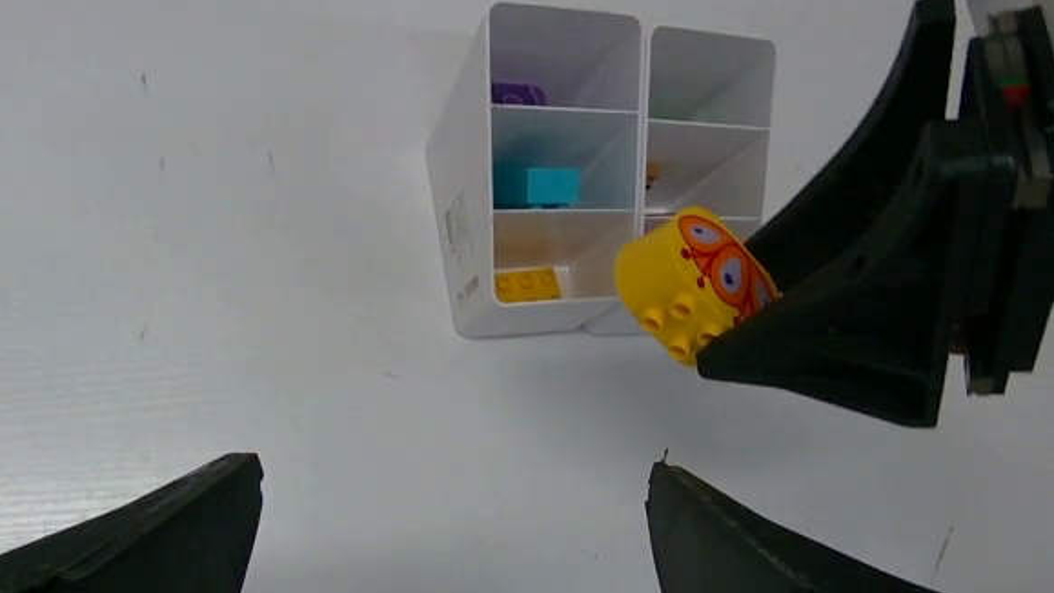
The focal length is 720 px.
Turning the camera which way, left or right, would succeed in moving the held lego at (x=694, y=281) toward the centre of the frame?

right

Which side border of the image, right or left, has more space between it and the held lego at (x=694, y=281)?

left

